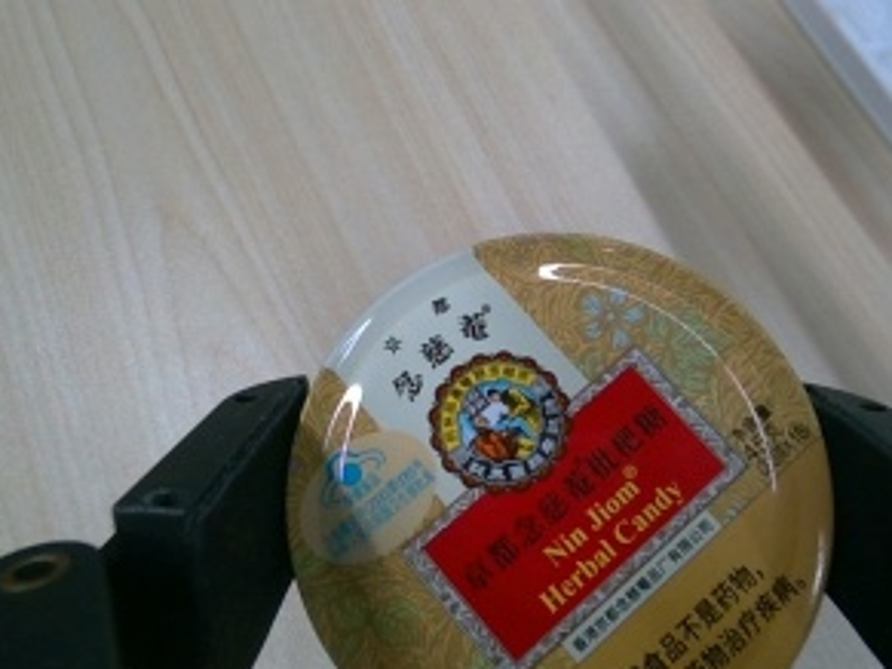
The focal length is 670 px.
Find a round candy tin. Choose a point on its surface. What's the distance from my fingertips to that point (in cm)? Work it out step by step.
Where the fingertips would meet: at (532, 406), depth ≈ 11.2 cm
Round candy tin: at (559, 507), depth ≈ 7.3 cm
Ahead = object depth − fingertip depth = 7.3 − 11.2 = -3.9 cm
Right of the fingertips ≈ 0.0 cm
Down from the fingertips ≈ 0.9 cm
Distance = √(ahead² + right² + down²) = √((-3.9)² + 0.0² + 0.9²) = 4.0 cm
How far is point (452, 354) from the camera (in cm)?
7.7
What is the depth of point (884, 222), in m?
0.160
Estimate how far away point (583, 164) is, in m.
0.167
